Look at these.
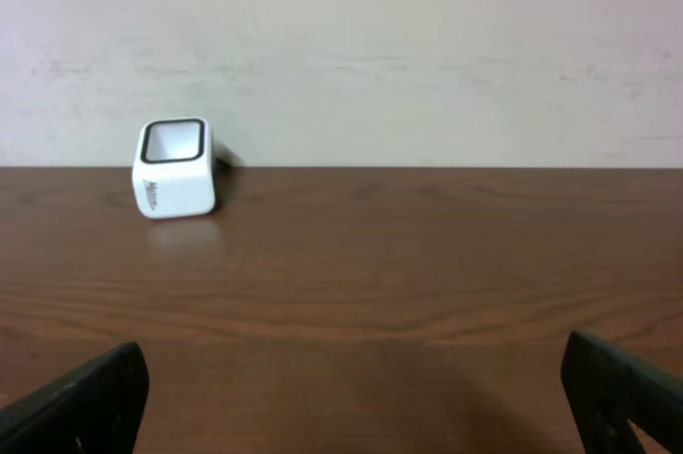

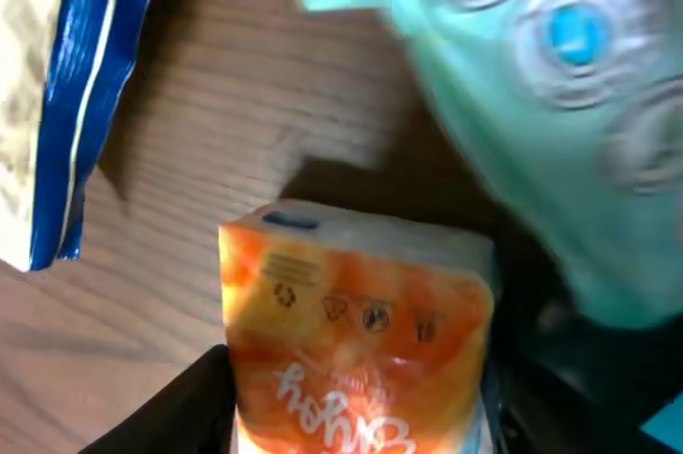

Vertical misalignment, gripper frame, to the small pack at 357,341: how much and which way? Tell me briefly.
Should be 2.2 centimeters up.
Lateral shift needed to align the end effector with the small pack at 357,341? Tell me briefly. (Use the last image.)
Probably 0.2 centimeters right.
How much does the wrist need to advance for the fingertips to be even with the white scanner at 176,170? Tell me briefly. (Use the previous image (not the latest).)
Something like 36.2 centimeters.
